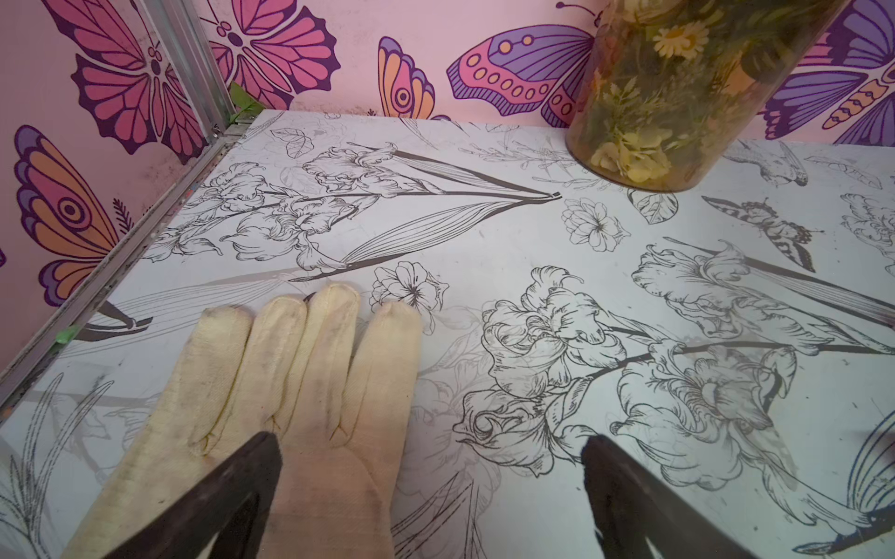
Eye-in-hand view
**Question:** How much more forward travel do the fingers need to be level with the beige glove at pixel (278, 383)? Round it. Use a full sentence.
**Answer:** Along where the gripper points, the separation between its tips and the beige glove at pixel (278, 383) is 6 centimetres.

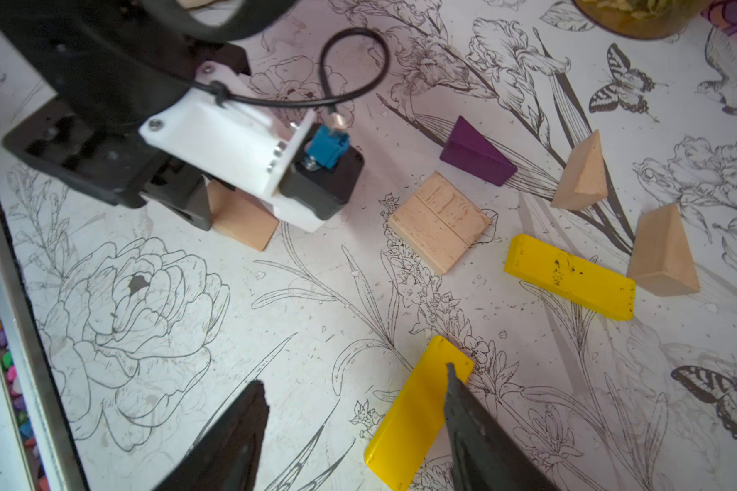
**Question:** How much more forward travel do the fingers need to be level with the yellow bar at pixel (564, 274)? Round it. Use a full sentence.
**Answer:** Along where the gripper points, the separation between its tips and the yellow bar at pixel (564, 274) is 12 centimetres.

